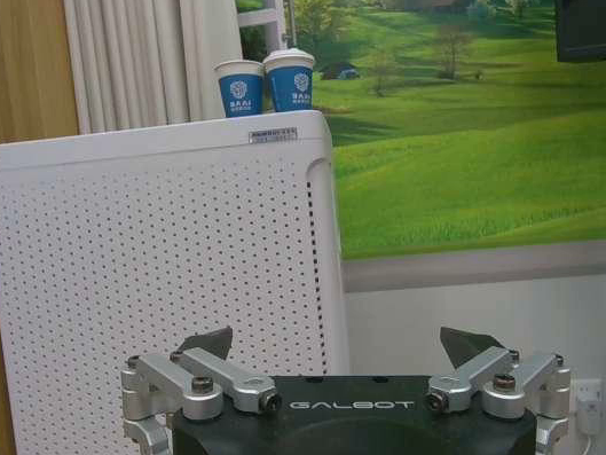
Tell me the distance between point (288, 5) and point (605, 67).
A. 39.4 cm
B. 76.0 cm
B
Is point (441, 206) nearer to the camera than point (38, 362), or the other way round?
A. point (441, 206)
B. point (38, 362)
B
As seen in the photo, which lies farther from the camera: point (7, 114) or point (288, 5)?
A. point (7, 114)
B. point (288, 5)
B
